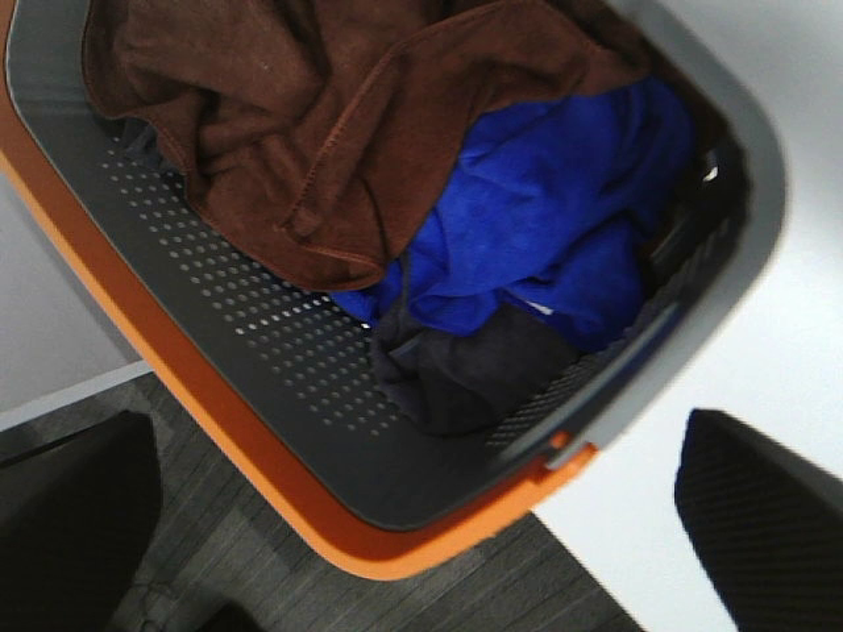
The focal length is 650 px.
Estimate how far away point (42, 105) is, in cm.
39.4
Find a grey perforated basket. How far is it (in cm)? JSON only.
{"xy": [237, 329], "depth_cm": 38.2}
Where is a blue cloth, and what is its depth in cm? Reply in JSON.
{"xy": [553, 224], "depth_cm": 33.1}
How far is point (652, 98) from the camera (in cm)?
32.7
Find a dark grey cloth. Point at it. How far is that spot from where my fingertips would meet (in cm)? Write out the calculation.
Where the fingertips would meet: at (418, 457), depth ≈ 12.1 cm
Dark grey cloth: at (474, 374), depth ≈ 37.9 cm
Forward = object depth - fingertip depth = 37.9 - 12.1 = 25.8 cm
Right of the fingertips ≈ 3.3 cm
Down from the fingertips ≈ 1.9 cm
Straight-line distance = √(forward² + right² + down²) = √(25.8² + 3.3² + 1.9²) = 26.1 cm
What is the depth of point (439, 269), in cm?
38.5
